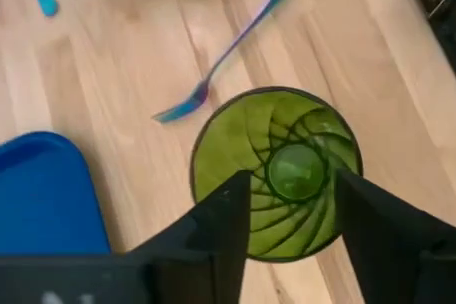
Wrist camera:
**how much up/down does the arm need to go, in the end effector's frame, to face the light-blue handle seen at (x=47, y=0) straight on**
I'd say 6.8cm up.

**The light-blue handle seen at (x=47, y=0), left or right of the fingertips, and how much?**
Maybe 28.3cm to the left.

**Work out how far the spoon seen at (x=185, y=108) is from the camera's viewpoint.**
Roughly 35.1cm from the viewpoint.

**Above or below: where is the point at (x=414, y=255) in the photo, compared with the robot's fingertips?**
In the photo, the point at (x=414, y=255) is below the robot's fingertips.

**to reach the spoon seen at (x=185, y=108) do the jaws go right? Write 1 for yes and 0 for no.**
0

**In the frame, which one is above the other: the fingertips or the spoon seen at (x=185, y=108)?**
In the frame, the spoon seen at (x=185, y=108) is above the fingertips.

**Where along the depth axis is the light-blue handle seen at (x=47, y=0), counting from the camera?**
About 40.1cm from the camera.

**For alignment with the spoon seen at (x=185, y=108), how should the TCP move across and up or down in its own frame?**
The gripper should go 9.7cm to the left and 4.5cm down.

